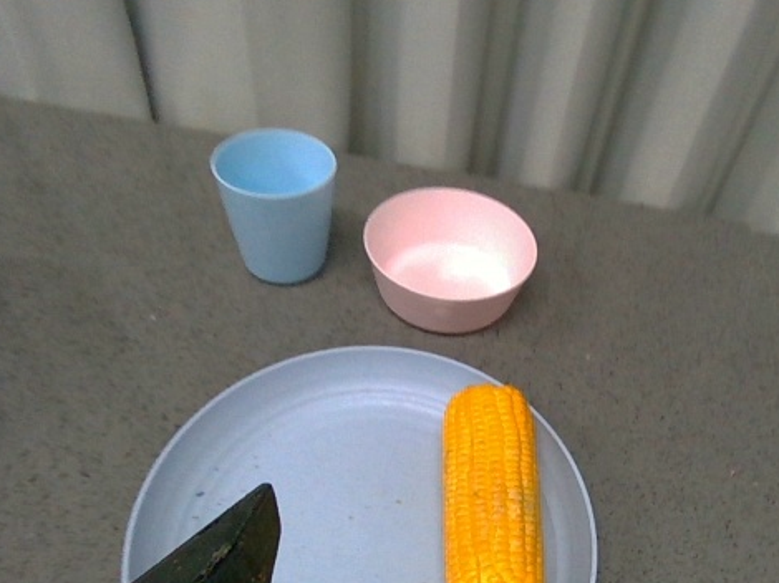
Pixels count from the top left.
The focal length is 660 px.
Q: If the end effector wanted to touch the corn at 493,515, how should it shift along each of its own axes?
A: 0.5 cm left / 14.7 cm down / 15.0 cm forward.
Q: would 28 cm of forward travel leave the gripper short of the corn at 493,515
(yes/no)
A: No.
